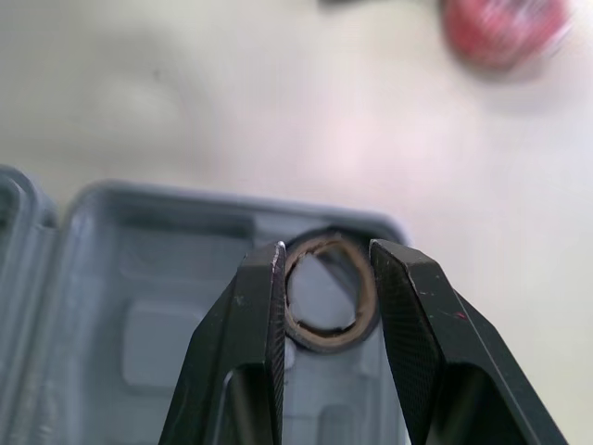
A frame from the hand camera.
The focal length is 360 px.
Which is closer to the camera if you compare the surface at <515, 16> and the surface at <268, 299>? surface at <268, 299>
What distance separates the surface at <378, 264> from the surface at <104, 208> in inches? 3.8
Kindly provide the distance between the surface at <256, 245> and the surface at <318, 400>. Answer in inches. 2.3
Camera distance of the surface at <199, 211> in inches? 5.1
